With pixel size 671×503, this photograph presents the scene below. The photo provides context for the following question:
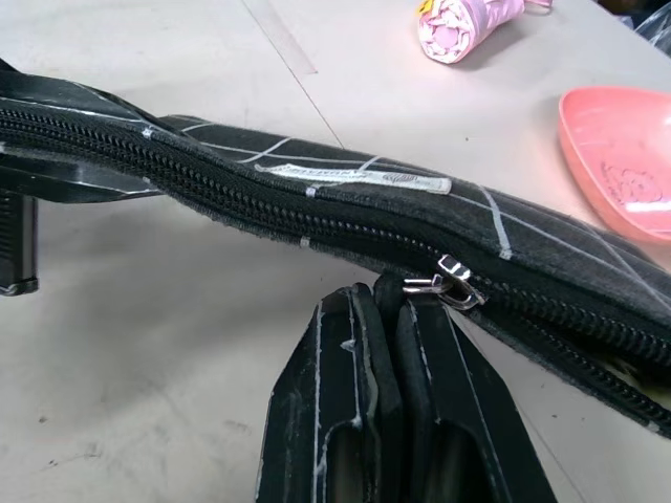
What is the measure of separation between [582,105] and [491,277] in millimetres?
290

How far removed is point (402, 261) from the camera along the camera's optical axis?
87 millimetres

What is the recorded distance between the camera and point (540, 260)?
0.268ft

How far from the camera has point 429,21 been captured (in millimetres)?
323

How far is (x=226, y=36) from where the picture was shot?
32.1 cm

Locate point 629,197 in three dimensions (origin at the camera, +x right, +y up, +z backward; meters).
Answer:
(0.203, 0.038, -0.278)

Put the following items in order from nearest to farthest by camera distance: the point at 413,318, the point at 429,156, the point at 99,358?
1. the point at 413,318
2. the point at 99,358
3. the point at 429,156

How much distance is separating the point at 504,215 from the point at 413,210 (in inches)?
1.02

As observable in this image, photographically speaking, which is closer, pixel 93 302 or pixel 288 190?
pixel 288 190

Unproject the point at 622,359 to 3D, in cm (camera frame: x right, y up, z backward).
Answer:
(5.8, -2.1, -8.1)

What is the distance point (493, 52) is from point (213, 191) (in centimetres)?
36.9

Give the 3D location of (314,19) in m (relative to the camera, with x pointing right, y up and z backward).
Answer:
(-0.014, 0.201, -0.352)

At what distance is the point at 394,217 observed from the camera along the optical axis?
8.3 centimetres

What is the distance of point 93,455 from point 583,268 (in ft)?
0.602

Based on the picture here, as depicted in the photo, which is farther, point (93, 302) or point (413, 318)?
point (93, 302)

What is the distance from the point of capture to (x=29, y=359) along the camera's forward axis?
177 millimetres

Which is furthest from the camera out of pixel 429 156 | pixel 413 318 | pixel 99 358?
pixel 429 156

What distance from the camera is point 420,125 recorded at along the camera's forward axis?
0.301 metres

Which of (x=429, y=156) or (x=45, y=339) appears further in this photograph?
(x=429, y=156)

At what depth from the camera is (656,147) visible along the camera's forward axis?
11.61 inches

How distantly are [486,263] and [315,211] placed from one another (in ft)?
0.118

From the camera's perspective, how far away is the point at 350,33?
0.350 meters

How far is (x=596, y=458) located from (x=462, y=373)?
0.178m
